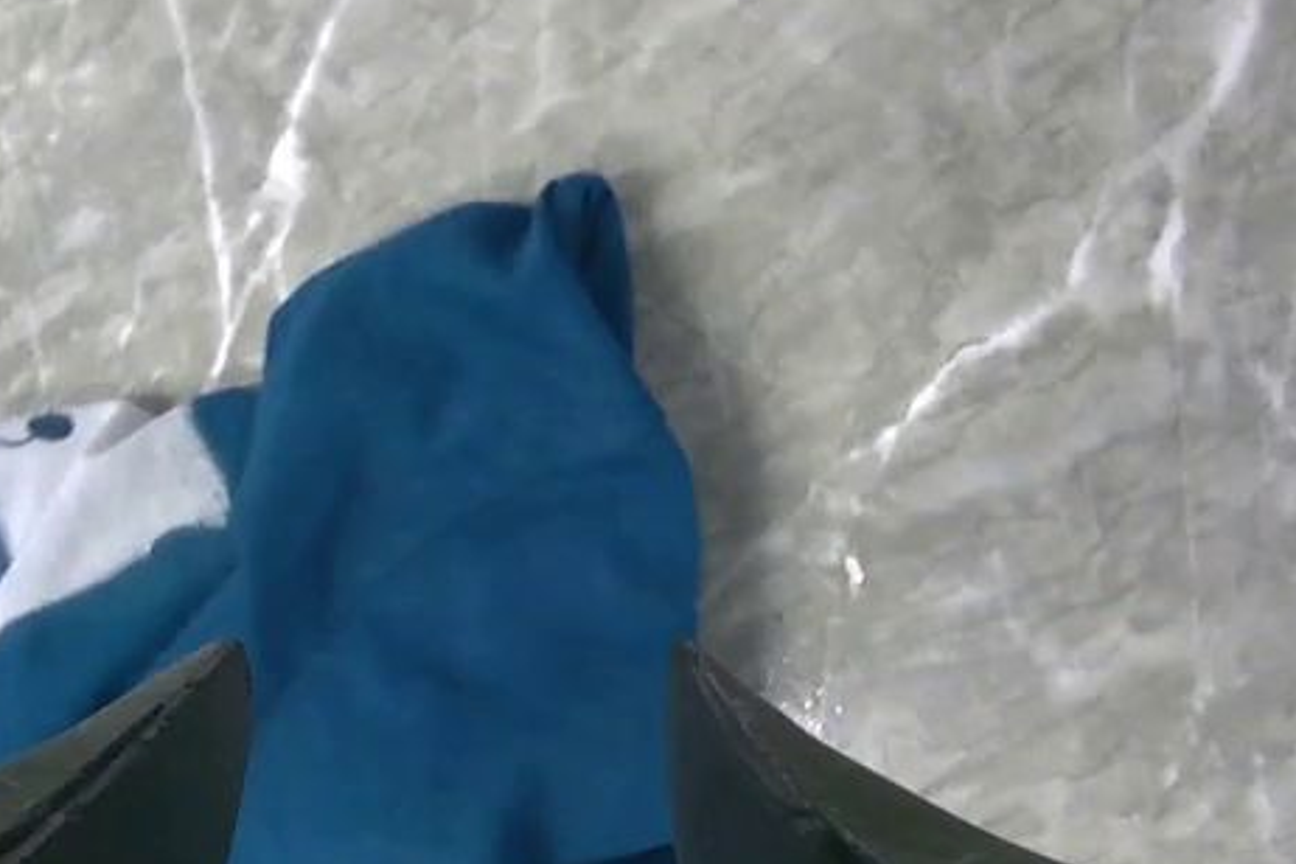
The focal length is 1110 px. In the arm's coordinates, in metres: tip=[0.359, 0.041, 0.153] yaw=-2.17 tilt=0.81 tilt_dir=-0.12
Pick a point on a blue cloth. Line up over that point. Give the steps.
Blue cloth: at (441, 525)
Spot straight below the gripper: (693, 537)
Offset right in the picture ≈ -0.059 m
Offset up in the picture ≈ 0.000 m
Picture right, in the arm's axes = (cos(yaw), sin(yaw)) = (cos(-2.17), sin(-2.17)) = (-0.564, -0.826)
Picture up, in the arm's axes = (-sin(yaw), cos(yaw)) = (0.826, -0.564)
Move = offset right * picture right + offset up * picture up = -0.059 * (-0.564, -0.826) + 0.000 * (0.826, -0.564) = (0.033, 0.049) m
Goal = tip + move = (0.359, 0.041) + (0.033, 0.049) = (0.392, 0.090) m
Distance to move = sqrt(0.033^2 + 0.049^2) = 0.059 m
Lined up before the move (within 0.02 m)? 0.059 >= 0.02, so no
